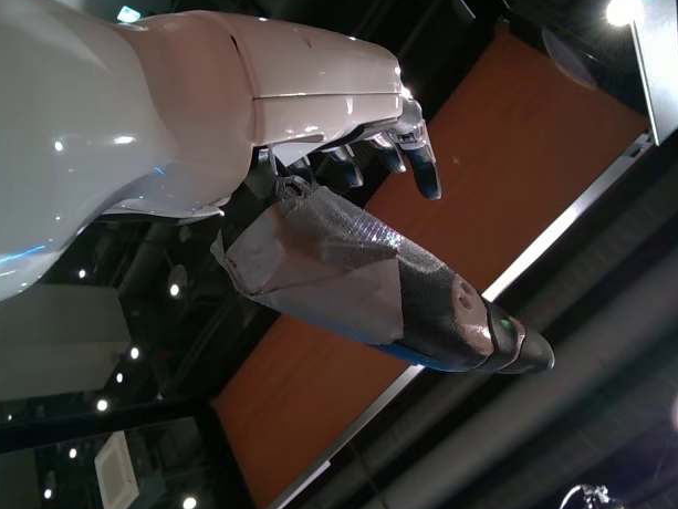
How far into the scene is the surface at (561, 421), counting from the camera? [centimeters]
roughly 255.3 centimeters

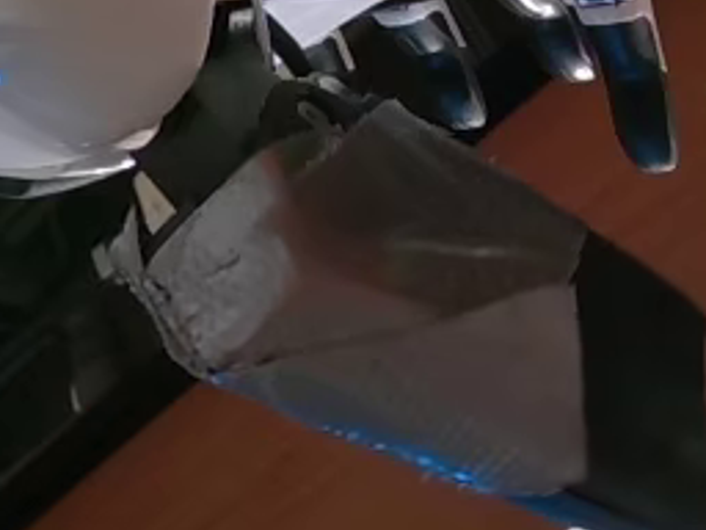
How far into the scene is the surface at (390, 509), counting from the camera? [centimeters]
roughly 70.7 centimeters

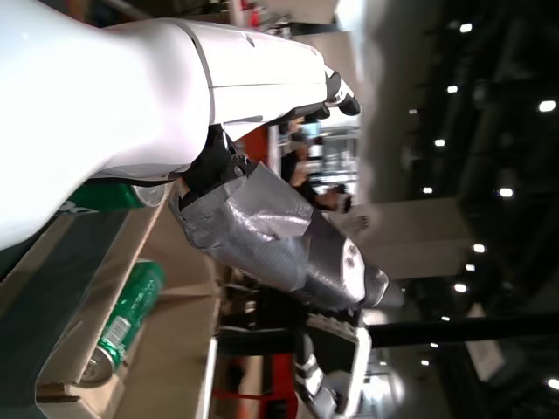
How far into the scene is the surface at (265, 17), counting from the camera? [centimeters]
roughly 153.0 centimeters

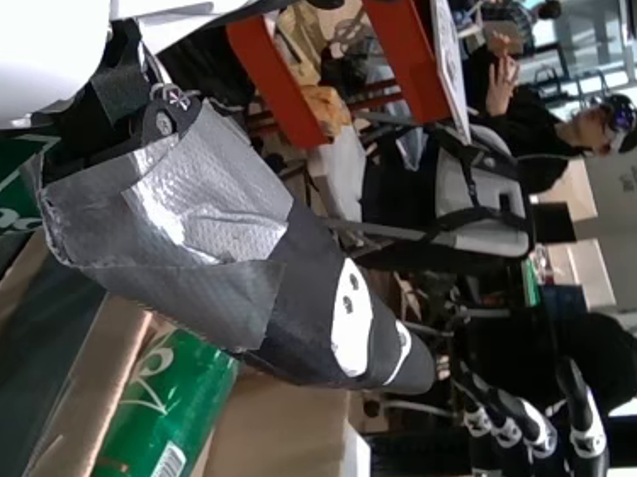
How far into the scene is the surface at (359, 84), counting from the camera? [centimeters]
roughly 165.2 centimeters

